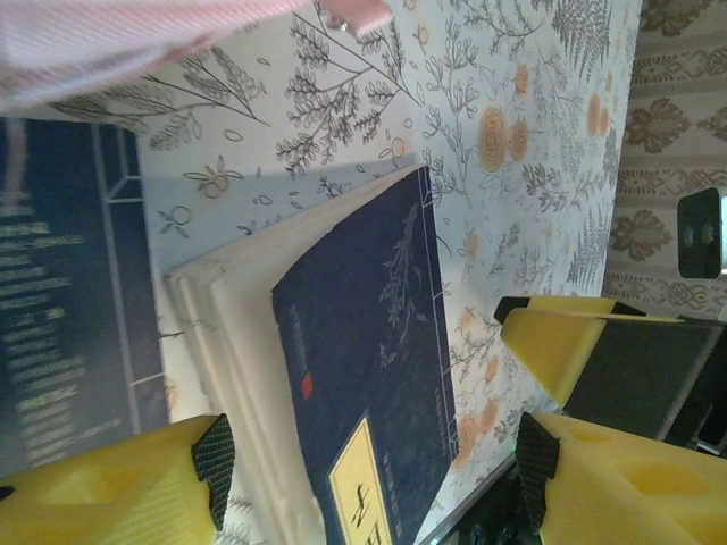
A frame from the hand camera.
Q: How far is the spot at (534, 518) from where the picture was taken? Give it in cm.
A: 8.7cm
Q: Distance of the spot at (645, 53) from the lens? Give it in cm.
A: 56.5cm
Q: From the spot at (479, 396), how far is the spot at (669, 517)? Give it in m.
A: 0.270m
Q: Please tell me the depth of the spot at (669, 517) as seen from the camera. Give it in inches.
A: 2.2in
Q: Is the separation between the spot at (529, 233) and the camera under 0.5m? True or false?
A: true
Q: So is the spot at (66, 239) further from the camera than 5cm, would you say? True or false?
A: true
